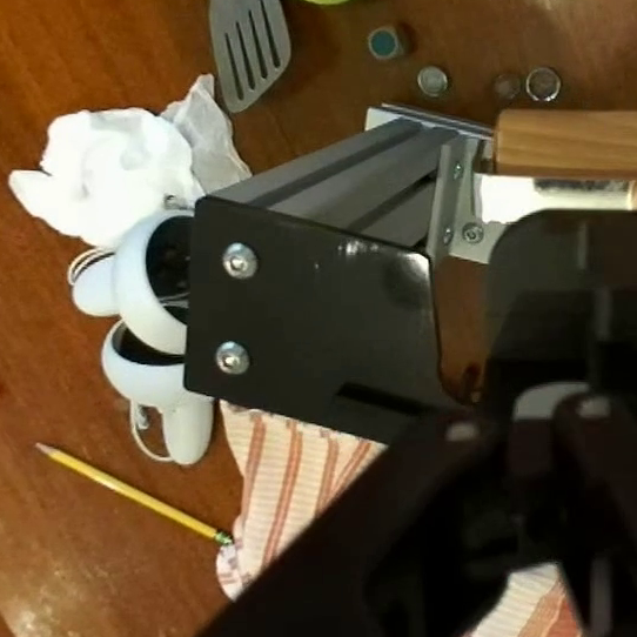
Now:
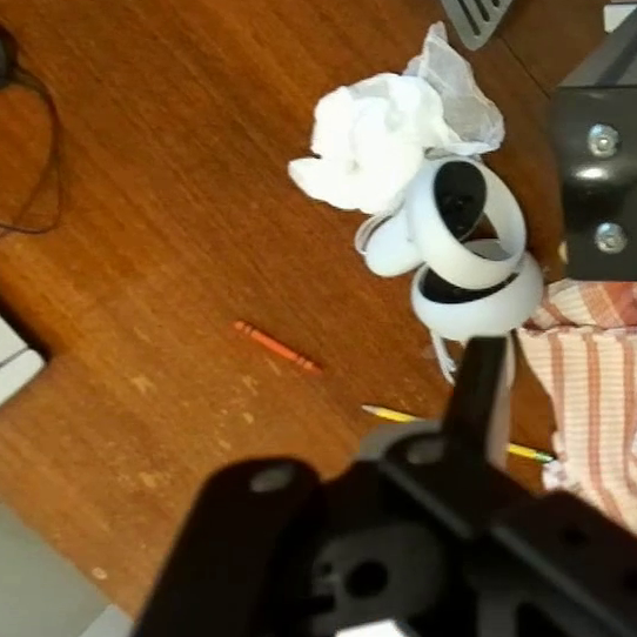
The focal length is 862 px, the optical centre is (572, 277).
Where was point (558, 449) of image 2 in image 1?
[237, 534]
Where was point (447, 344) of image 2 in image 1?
[145, 400]
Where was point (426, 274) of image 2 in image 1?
[122, 325]
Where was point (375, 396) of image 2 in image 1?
[54, 436]
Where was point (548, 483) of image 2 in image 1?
[220, 568]
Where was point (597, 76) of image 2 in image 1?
[260, 193]
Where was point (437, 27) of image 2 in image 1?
[206, 79]
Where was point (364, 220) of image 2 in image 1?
[84, 250]
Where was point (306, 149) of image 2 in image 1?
[36, 163]
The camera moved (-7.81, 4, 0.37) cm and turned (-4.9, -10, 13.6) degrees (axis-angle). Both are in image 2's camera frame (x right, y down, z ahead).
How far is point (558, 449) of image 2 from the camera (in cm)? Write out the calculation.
In image 1: (237, 534)
Lens distortion: small
With the camera's turn undone = (237, 534) rotated by (4.9, 10, -13.6) degrees = (461, 496)
Disparity in x = 461 - 558 = -97 px
Pixels from centre = 461 - 572 = -111 px
Depth = (focal length · move right - pixels from centre · move ahead) / disparity = (862 · (-7.81) - (-111) · 0.37) / (-97) = (-6732.22 - (-41.07)) / (-97) = -6691.15 / (-97) = 69.0 cm
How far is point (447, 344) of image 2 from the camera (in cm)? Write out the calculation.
In image 1: (145, 400)
Lens distortion: small
With the camera's turn undone = (145, 400) rotated by (4.9, 10, -13.6) degrees = (350, 393)
Disparity in x = 350 - 447 = -97 px
Pixels from centre = 350 - 572 = -222 px
Depth = (focal length · move right - pixels from centre · move ahead) / disparity = (862 · (-7.81) - (-222) · 0.37) / (-97) = (-6732.22 - (-82.14)) / (-97) = -6650.08 / (-97) = 68.6 cm
